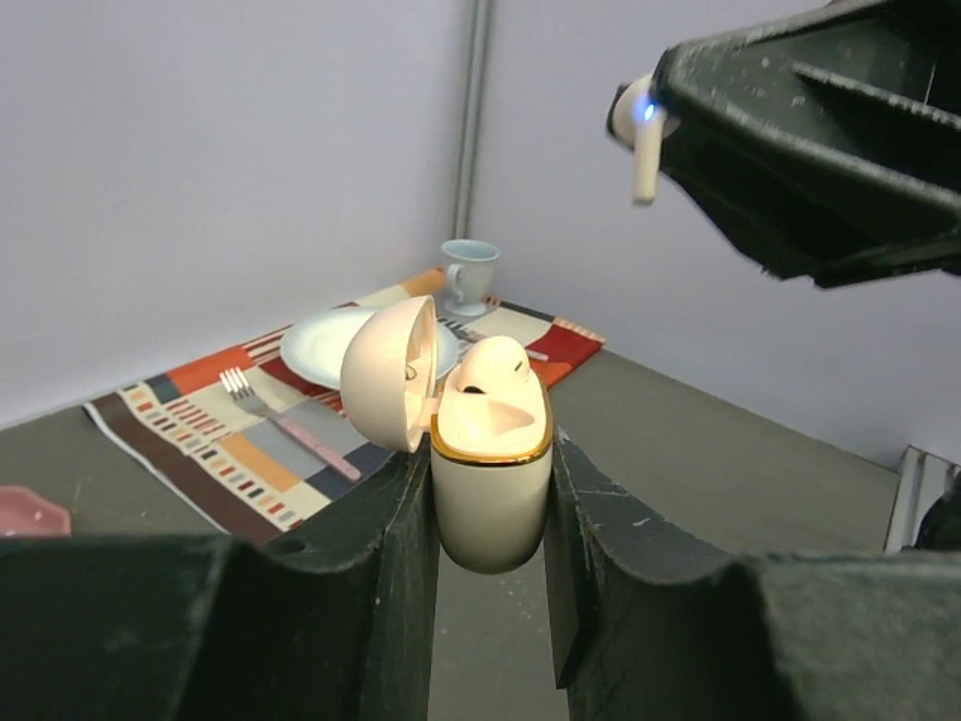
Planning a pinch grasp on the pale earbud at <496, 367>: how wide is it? 0.015m
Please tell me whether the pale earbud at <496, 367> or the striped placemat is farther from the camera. the striped placemat
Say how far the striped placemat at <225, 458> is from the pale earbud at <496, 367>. 0.504m
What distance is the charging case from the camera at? 0.106m
